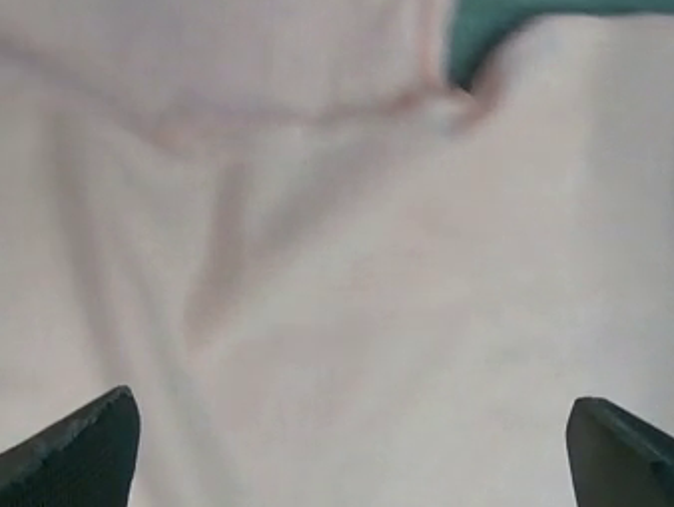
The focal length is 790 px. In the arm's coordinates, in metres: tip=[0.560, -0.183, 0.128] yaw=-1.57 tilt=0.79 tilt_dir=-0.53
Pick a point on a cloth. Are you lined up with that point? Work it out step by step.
Cloth: pixel (355, 312)
Where the gripper would land if it went straight down: (190, 291)
Offset right in the image ~ 0.060 m
Offset up in the image ~ -0.013 m
Image right, in the arm's axes = (cos(yaw), sin(yaw)) = (cos(-1.57), sin(-1.57)) = (0.001, -1.000)
Image up, in the arm's axes = (-sin(yaw), cos(yaw)) = (1.000, 0.001)
Move = offset right * image right + offset up * image up = 0.060 * (0.001, -1.000) + (-0.013) * (1.000, 0.001) = (-0.013, -0.060) m
Target = tip + move = (0.560, -0.183) + (-0.013, -0.060) = (0.547, -0.243) m
Length of the move = sqrt((-0.013)**2 + (-0.060)**2) = 0.061 m
Lined up (within 0.02 m)? 0.061 >= 0.02, so no
